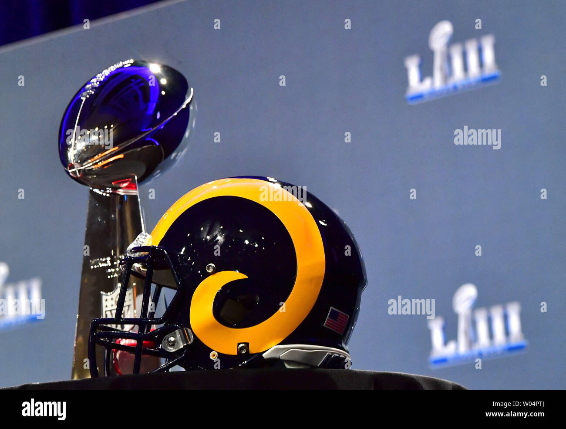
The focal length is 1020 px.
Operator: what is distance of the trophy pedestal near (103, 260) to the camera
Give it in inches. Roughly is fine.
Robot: 66 in
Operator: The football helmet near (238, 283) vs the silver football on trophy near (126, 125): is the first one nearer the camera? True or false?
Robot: true
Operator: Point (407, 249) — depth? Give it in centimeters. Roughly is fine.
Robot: 226 cm
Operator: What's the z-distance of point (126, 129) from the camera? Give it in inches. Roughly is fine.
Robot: 65 in
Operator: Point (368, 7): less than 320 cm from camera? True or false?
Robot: true
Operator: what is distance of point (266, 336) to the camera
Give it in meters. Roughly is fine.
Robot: 1.41 m
